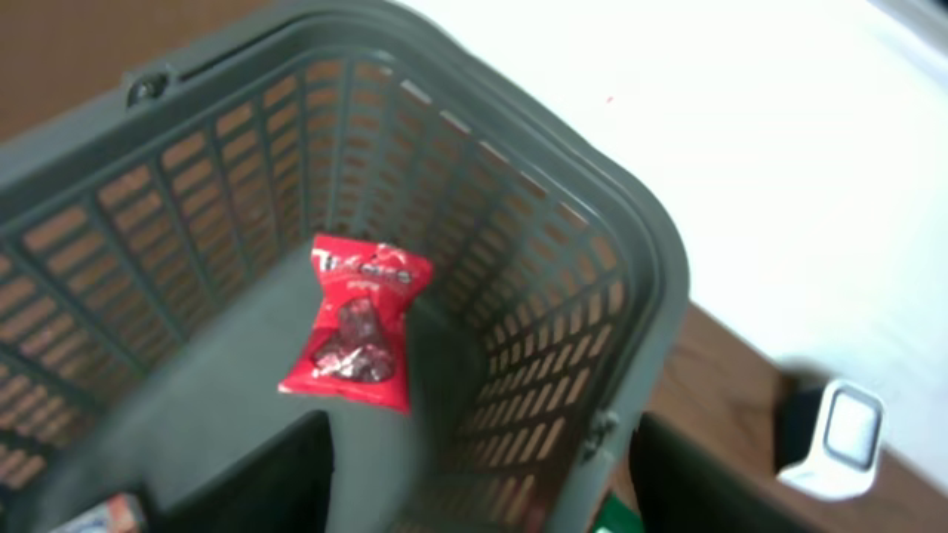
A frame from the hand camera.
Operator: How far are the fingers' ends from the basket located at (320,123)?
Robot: about 329 mm
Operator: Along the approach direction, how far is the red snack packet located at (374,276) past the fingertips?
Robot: about 339 mm
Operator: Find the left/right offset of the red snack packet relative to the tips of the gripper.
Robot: 99 mm left
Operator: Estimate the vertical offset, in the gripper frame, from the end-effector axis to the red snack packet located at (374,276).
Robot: 138 mm down
